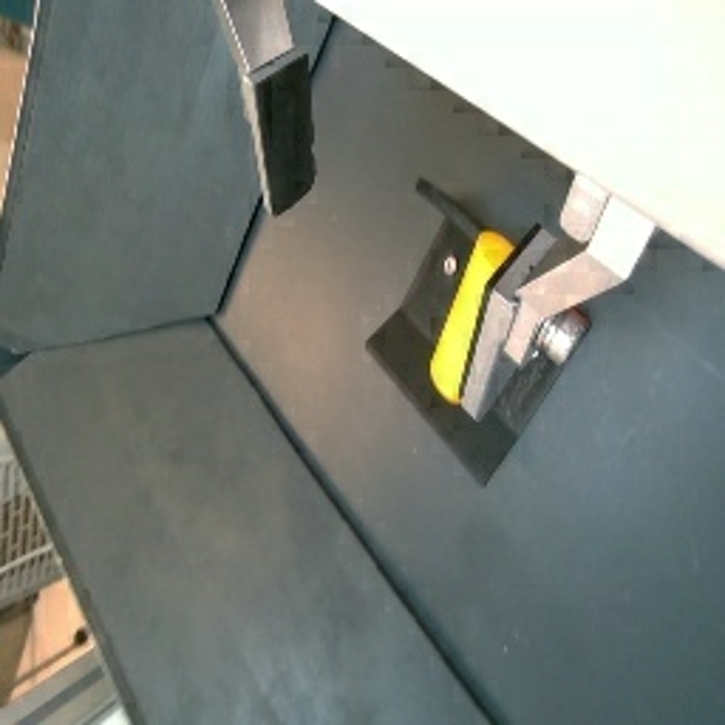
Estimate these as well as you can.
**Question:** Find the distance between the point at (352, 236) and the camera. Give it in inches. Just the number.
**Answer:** 15.4

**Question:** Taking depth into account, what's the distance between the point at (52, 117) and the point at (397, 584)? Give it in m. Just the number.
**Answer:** 0.438

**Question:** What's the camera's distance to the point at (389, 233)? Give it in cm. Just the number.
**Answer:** 37.2

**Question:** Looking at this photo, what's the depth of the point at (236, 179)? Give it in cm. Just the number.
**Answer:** 42.5

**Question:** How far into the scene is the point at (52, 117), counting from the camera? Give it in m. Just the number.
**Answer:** 0.391

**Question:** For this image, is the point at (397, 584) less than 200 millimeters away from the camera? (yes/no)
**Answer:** no

